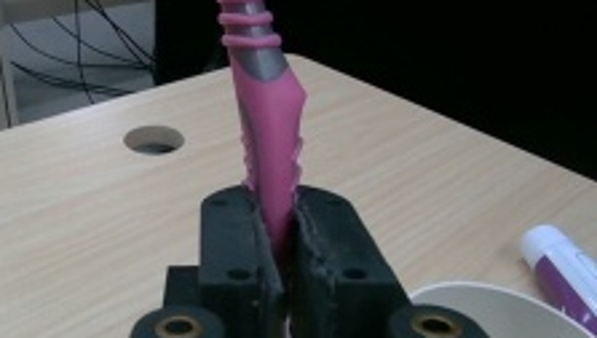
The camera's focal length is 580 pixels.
1. If I'm looking through this camera, how far away is the surface at (132, 1) in inches? Digits only.
75.0
2. how far between the surface at (469, 173) and the surface at (119, 253)
(Unit: inches) Digits only.
11.7
3. Out of the surface at (317, 242) and the surface at (119, 253), which is closer in?
surface at (317, 242)
4. Give me the depth of the surface at (242, 309). (Unit: inches) Digits only.
3.0
5. Find the distance between the surface at (469, 173) and the camera. (Unit: inches) Digits only.
19.7
6. What's the z-distance of the surface at (148, 36) from the camera in inches? Digits only.
84.9
7. If you stretched a string from the surface at (46, 105) straight to the surface at (242, 309), how long would it be in inches? Digits only.
79.0
